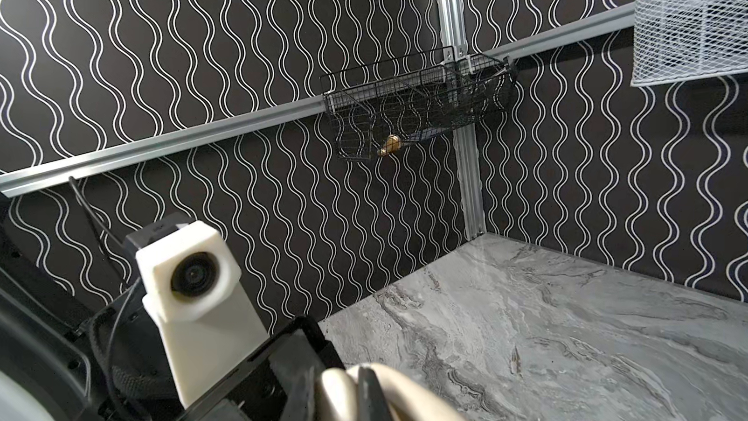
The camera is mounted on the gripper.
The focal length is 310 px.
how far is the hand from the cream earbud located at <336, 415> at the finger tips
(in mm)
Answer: 9 millimeters
